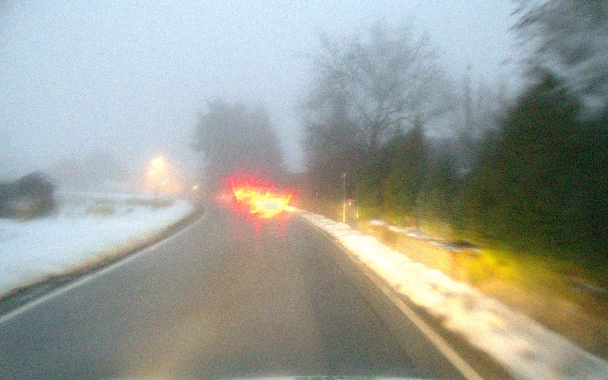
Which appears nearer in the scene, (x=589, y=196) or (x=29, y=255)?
(x=589, y=196)

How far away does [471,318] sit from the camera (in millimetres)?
5809

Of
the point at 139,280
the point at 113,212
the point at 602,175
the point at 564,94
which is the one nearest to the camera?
the point at 602,175

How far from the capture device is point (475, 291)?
6.93 m

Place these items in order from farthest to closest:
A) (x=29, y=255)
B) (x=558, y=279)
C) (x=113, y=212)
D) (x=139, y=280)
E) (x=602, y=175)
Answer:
(x=113, y=212), (x=29, y=255), (x=139, y=280), (x=558, y=279), (x=602, y=175)

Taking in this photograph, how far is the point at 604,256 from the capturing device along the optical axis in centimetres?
463

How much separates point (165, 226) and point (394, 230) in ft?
33.4

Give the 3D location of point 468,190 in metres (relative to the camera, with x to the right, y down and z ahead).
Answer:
(2.15, 0.04, 6.88)

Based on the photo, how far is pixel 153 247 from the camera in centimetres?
1312

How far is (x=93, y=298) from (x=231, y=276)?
2.54m

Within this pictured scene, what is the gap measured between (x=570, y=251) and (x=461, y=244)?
15.5 ft

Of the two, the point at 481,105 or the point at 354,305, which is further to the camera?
the point at 481,105

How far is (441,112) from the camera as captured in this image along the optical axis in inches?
414

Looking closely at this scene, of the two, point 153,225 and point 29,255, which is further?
point 153,225

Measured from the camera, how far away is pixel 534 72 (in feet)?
19.6

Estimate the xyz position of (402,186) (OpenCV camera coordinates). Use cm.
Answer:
(224, 0, 1222)

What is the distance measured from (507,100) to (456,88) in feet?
12.1

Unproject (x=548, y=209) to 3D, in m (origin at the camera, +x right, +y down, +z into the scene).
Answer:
(2.18, 0.20, 4.64)

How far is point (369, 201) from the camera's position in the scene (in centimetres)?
1599

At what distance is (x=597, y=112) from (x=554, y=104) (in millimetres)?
957

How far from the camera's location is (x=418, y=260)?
9.94 metres

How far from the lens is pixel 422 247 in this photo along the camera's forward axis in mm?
9946

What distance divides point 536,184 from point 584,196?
1.88ft
